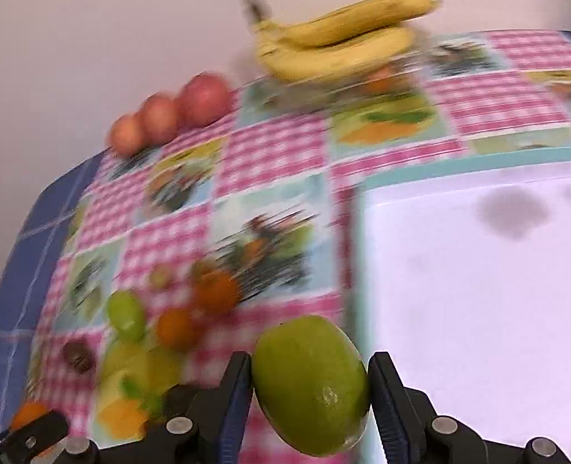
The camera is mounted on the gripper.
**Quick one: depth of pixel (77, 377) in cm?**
29.2 cm

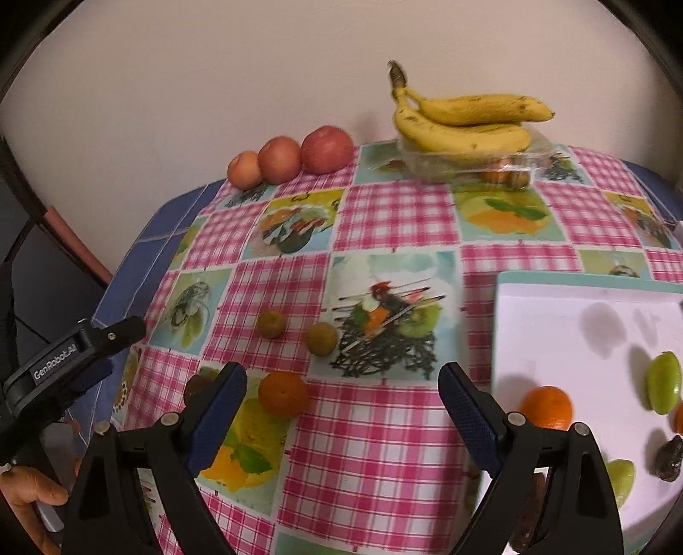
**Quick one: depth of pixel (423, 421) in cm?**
15.5 cm

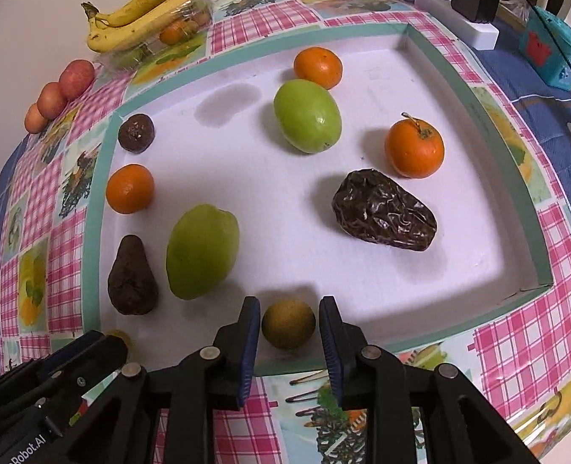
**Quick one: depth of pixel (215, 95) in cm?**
20.2 cm

